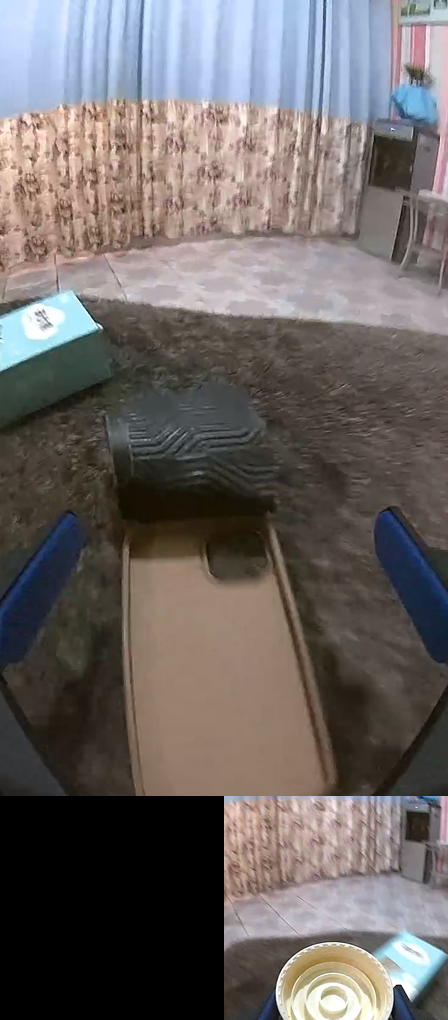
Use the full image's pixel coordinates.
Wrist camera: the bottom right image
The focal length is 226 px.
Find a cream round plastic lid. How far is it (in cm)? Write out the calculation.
Location: (334, 995)
Edge pixels: (275, 995), (393, 995)
Apparent size = 393 - 275 = 118 px
Real size ≈ 5.9 cm
Distance from the camera = focal length · real size / apparent size = 226 · 5.9 / 118 = 11.3 cm
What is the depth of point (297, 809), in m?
2.011
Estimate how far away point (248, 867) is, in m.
2.002
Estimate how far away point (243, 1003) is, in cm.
26.0
